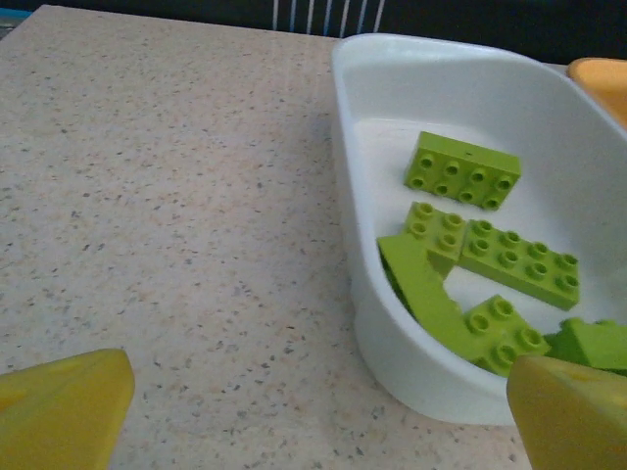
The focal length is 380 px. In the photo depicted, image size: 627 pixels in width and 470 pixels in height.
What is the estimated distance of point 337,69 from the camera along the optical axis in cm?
21.4

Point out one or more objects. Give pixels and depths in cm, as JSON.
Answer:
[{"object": "white tray", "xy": [392, 343], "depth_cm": 12.2}, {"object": "light orange tray", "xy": [602, 78], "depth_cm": 28.5}]

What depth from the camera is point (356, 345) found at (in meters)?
0.18

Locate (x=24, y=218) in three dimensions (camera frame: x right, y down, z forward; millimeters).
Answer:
(-153, -8, 200)

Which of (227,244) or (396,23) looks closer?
(227,244)

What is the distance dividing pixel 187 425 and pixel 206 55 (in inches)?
12.38

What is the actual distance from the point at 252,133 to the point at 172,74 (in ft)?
0.34

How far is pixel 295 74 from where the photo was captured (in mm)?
342

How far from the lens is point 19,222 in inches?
7.80

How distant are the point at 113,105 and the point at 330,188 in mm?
174

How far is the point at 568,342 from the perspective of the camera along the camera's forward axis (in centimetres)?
15.7

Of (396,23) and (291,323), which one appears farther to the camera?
(396,23)

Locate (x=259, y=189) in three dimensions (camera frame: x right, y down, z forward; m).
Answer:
(-0.034, -0.028, 0.237)

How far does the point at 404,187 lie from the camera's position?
0.25 m

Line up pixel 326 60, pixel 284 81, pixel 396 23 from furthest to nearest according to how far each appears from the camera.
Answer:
pixel 396 23 → pixel 326 60 → pixel 284 81

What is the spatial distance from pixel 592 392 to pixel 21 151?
29.6 cm

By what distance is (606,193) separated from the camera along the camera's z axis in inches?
8.25

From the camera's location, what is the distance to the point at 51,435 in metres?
0.07
